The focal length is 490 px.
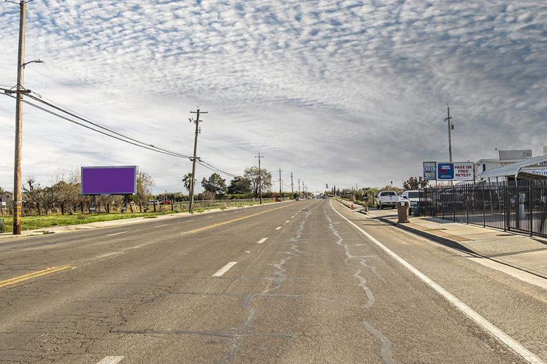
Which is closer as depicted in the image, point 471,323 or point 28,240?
point 471,323

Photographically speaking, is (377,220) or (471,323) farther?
(377,220)

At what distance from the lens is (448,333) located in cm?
561

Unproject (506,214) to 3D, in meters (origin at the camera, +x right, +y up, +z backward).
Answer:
(8.86, -1.25, -18.29)

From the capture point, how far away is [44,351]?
5.14m

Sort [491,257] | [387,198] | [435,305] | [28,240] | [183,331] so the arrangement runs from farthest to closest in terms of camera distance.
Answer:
[387,198] > [28,240] > [491,257] > [435,305] > [183,331]

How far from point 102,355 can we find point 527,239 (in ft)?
47.3

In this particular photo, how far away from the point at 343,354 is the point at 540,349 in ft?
6.85

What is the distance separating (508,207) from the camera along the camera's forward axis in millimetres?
18174

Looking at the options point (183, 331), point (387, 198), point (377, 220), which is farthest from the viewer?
point (387, 198)

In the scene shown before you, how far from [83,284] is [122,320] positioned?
3038 mm

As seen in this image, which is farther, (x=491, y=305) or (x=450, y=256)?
(x=450, y=256)

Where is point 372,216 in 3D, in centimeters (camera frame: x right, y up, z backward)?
(762, -262, -3722)

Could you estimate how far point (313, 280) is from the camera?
928 cm

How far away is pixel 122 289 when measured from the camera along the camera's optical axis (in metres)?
8.50

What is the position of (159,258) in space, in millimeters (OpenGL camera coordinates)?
(-3000, -2007, -12908)

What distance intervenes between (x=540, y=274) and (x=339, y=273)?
13.2ft

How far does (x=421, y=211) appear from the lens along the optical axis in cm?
3439

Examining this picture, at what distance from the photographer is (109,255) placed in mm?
13701

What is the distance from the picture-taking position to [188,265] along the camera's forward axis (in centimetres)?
1140

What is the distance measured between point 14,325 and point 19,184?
2089 cm

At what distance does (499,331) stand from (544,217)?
10.9m

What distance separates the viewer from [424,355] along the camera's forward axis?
4.85 m
